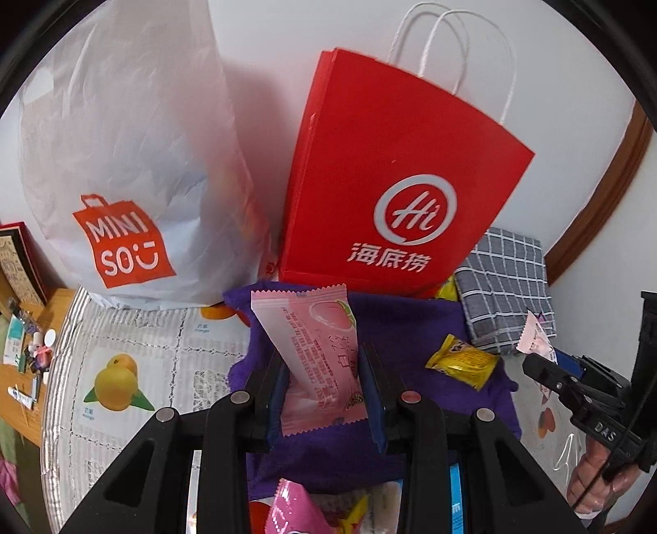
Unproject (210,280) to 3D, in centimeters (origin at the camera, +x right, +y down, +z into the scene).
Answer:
(-10.9, -0.5, 22.6)

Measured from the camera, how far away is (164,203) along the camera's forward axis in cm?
14.1

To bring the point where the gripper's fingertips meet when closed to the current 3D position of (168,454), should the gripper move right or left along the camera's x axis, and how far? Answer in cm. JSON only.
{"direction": "left", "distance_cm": 4.2}

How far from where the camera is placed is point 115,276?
17.8 centimetres

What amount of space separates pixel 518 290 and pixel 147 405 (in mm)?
589

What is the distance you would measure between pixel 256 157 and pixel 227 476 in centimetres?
30.4

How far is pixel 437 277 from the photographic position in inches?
11.98

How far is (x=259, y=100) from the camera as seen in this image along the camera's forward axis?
21.0cm

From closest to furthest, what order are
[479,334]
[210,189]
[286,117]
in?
1. [210,189]
2. [286,117]
3. [479,334]

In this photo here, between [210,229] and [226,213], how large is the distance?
0.019 m

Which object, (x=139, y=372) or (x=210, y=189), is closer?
(x=210, y=189)

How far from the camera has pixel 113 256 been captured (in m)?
0.167

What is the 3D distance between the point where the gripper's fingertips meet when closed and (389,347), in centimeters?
18.8

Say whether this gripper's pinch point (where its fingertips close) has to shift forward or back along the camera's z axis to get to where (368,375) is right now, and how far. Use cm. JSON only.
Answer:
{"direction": "back", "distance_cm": 4.0}

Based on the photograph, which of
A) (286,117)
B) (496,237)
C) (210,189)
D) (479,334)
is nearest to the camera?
(210,189)

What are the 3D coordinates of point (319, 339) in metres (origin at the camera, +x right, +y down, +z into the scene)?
(-0.002, 0.024, 0.111)

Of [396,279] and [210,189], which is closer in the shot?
[210,189]

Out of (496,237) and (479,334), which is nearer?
(479,334)

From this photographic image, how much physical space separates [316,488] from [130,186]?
0.260 m

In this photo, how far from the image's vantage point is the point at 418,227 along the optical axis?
0.770ft

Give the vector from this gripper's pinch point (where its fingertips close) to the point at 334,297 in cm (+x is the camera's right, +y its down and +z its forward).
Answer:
(0.5, -2.9, -0.6)

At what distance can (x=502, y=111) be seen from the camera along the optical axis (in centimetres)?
21.8

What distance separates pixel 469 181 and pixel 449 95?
0.286 feet

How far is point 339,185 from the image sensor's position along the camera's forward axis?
0.635 feet

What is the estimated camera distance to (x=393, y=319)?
31.6 cm

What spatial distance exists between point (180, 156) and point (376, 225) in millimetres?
177

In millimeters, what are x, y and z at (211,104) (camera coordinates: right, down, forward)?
(-77, -124, 127)
